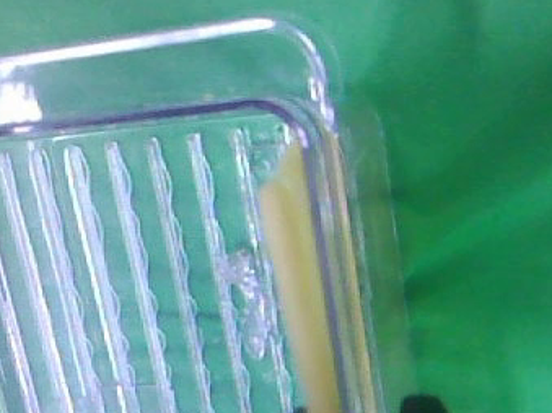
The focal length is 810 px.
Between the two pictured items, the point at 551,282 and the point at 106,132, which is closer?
the point at 551,282

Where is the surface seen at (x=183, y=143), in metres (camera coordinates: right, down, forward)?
(-0.022, -0.015, 0.197)

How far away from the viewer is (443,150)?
0.172m

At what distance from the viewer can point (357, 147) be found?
0.179 m

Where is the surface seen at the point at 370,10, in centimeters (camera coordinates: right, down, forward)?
(2.0, -4.1, 17.2)

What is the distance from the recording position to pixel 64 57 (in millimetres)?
204

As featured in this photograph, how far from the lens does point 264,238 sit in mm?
193

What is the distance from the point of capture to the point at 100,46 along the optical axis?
19.9cm

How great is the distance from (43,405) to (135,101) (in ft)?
0.302

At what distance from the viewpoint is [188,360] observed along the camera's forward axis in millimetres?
209

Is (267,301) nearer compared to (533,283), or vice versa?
(533,283)

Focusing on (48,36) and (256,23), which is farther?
(48,36)

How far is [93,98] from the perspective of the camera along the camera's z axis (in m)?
0.204

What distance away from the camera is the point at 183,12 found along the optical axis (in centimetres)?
18.9

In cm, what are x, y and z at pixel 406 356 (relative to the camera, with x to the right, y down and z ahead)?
(3.0, 3.5, 18.5)

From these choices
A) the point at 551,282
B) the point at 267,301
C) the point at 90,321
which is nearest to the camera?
the point at 551,282

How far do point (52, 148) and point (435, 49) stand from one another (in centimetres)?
10.1

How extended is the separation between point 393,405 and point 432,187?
0.052 metres

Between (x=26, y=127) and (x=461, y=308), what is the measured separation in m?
0.118

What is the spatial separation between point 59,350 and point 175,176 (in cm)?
6.2

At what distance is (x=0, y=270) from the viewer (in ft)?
0.743

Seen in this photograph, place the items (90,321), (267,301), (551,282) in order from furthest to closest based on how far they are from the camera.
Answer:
(90,321) → (267,301) → (551,282)
